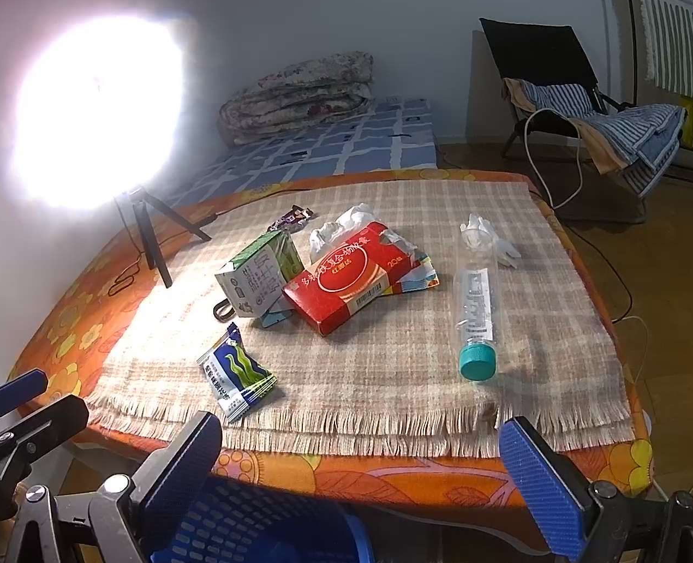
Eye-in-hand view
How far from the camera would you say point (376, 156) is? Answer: About 87.8 centimeters.
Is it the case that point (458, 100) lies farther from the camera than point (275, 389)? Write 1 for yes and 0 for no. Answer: 1
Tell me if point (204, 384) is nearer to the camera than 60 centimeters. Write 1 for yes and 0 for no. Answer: 1
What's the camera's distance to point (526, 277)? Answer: Its depth is about 37.5 centimeters.
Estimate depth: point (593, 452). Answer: Approximately 20.3 centimeters.
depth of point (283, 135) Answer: About 143.7 centimeters from the camera.
